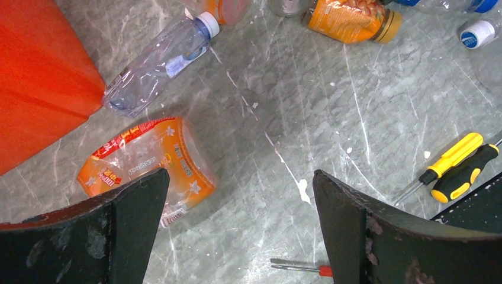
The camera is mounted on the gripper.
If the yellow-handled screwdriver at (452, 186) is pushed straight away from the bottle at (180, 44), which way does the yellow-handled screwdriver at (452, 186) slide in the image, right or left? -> Right
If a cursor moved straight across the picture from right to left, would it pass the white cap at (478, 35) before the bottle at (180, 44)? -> Yes
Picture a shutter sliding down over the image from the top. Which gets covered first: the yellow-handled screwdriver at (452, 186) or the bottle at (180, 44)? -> The bottle
